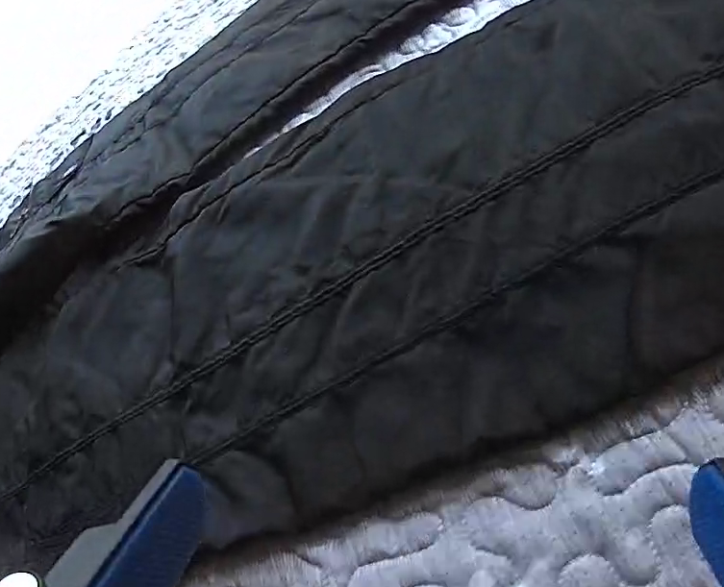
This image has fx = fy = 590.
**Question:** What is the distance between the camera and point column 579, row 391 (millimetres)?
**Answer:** ~185 mm

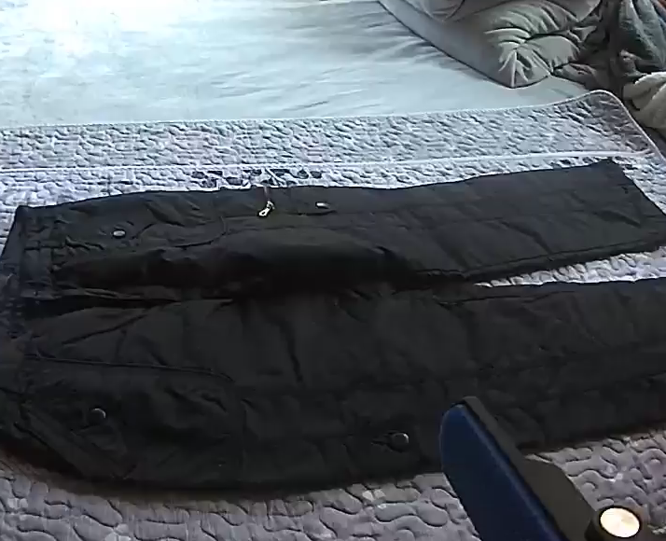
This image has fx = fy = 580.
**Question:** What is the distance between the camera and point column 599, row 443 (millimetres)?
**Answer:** ~553 mm

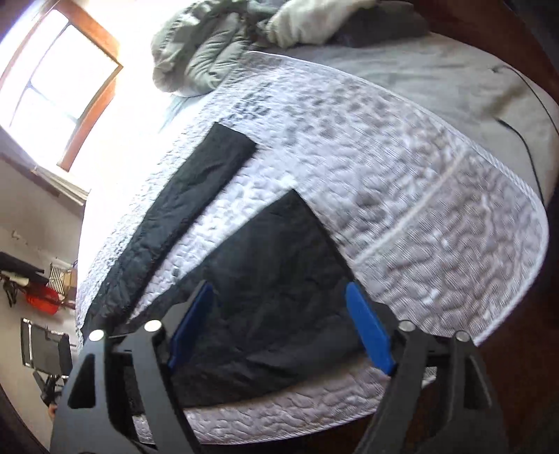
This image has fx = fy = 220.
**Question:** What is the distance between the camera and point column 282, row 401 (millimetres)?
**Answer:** ~191 mm

